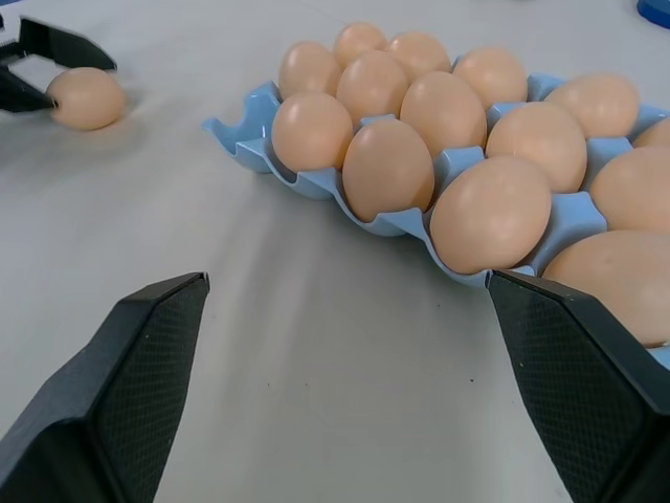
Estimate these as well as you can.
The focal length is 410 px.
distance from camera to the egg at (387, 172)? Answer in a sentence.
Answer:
The egg at (387, 172) appears at a camera distance of 170 mm.
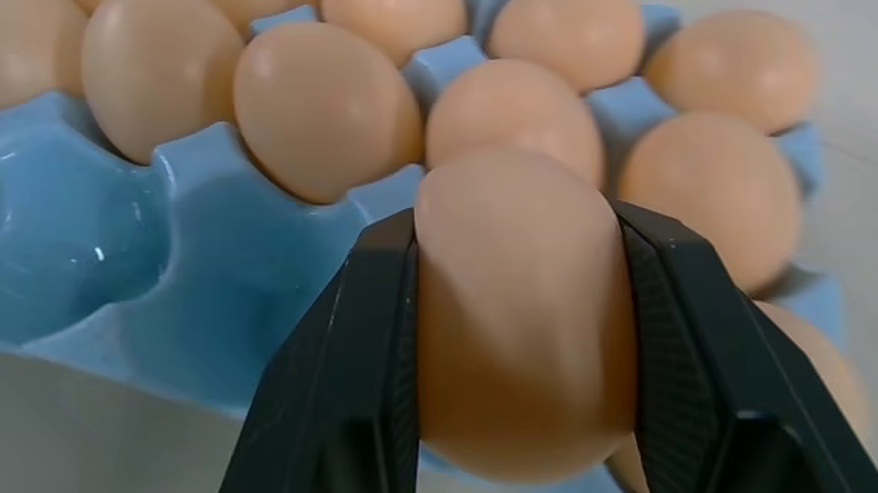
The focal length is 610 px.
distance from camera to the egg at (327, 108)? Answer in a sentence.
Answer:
The egg at (327, 108) appears at a camera distance of 128 mm.
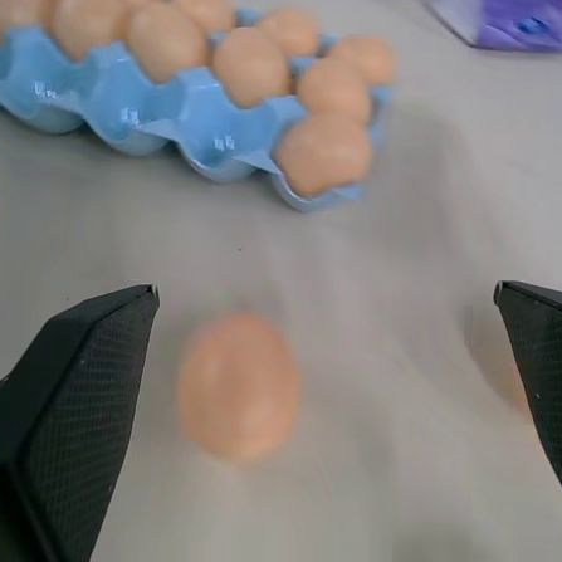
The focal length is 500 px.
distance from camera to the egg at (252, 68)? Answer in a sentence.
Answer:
The egg at (252, 68) appears at a camera distance of 248 mm.
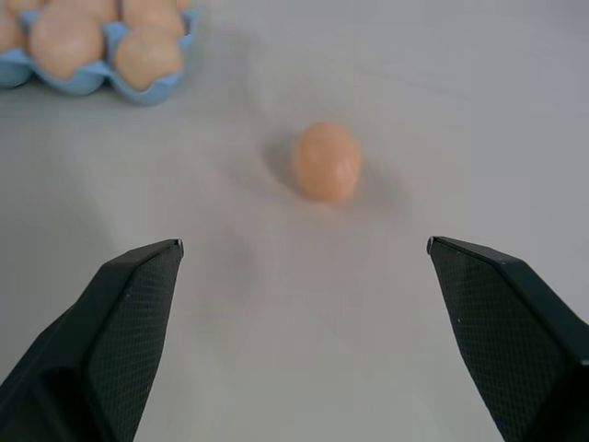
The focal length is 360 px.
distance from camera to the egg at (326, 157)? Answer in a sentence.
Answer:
The egg at (326, 157) appears at a camera distance of 206 mm.
